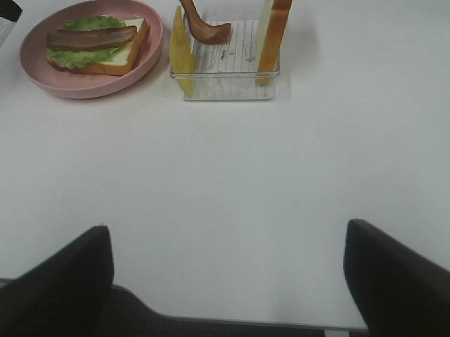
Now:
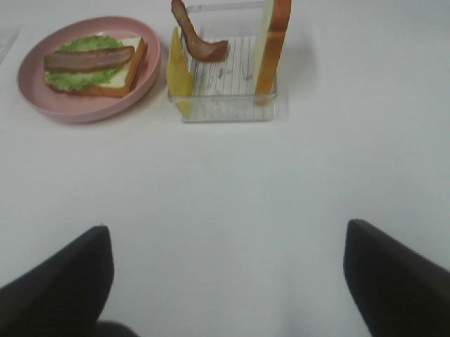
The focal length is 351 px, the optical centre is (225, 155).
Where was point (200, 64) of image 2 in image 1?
[203, 46]
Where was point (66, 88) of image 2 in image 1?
[68, 66]
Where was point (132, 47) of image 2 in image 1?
[135, 27]
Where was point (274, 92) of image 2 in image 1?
[277, 70]
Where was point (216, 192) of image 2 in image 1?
[217, 168]
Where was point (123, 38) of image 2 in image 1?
[126, 19]
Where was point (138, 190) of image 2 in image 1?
[139, 165]
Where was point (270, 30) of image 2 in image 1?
[274, 8]
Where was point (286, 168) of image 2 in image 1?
[287, 146]
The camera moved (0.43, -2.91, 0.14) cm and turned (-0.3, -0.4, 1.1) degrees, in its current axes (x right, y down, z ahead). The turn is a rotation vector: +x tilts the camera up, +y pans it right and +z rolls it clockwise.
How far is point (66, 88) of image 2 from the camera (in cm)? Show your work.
Same point in image 1: (68, 66)
Lens distortion: small
With the camera's turn undone = (68, 66) rotated by (0.3, 0.4, -1.1) degrees = (69, 67)
Parallax in y = 67 − 88 = -21 px
Pixels from centre = 67 − 155 = -88 px
Depth = (focal length × move down − pixels from centre × move ahead) / parallax = (351 × (-2.91) − (-88) × 0.14) / (-21) = (-1021.41 − (-12.32)) / (-21) = -1009.09 / (-21) = 48.1 cm
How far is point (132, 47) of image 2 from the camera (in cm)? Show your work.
Same point in image 1: (135, 27)
Lens distortion: small
With the camera's turn undone = (135, 27) rotated by (0.3, 0.4, -1.1) degrees = (135, 27)
Parallax in y = 27 − 47 = -20 px
Pixels from centre = 27 − 155 = -128 px
Depth = (focal length × move down − pixels from centre × move ahead) / parallax = (351 × (-2.91) − (-128) × 0.14) / (-20) = (-1021.41 − (-17.92)) / (-20) = -1003.49 / (-20) = 50.2 cm
